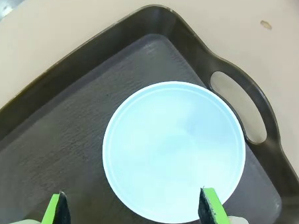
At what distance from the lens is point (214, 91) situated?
9.68 inches

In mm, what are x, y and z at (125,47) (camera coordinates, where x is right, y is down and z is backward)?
(-27, -72, -262)

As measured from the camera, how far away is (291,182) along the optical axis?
8.09 inches

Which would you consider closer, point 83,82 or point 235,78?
point 235,78

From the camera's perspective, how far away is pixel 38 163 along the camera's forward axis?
24.2cm

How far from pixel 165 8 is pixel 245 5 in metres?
0.109

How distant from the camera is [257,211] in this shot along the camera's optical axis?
0.218 m

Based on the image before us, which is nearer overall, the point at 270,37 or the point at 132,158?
the point at 132,158

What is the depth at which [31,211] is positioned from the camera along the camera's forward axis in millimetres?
232

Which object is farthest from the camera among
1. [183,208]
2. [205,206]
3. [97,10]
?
[97,10]

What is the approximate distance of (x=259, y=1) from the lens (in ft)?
0.881

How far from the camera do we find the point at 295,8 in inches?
10.39

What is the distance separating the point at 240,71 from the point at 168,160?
108 mm

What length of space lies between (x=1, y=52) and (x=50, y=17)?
3.28 inches

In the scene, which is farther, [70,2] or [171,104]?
[70,2]

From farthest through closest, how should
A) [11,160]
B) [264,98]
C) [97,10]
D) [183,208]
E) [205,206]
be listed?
[97,10] > [11,160] > [264,98] > [183,208] > [205,206]

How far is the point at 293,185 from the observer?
20.4cm

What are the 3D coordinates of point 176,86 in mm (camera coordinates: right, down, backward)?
(22, -21, -193)

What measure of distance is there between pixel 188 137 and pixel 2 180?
0.220 m

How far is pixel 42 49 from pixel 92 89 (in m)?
0.094

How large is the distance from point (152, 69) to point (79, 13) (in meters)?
0.124

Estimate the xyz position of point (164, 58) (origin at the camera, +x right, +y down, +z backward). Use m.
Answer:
(0.016, -0.058, -0.255)

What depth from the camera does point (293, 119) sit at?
0.237m
